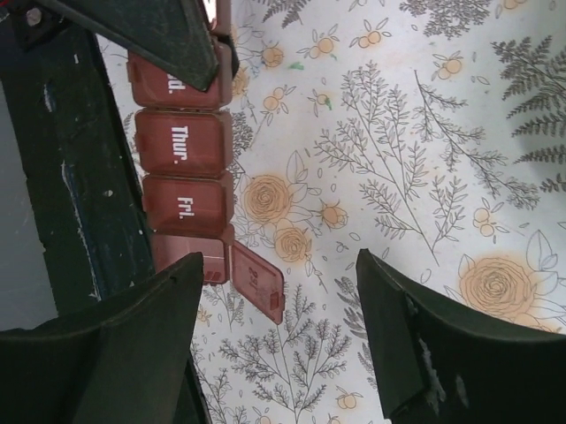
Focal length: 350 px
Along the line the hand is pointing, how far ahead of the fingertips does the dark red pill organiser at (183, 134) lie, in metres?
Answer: The dark red pill organiser at (183, 134) is 0.039 metres ahead.
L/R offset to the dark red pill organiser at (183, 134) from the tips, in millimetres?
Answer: Maybe 41 millimetres left.
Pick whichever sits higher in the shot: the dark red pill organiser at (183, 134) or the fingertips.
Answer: In the shot, the dark red pill organiser at (183, 134) appears higher than the fingertips.
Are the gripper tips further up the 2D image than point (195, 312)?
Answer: Yes.
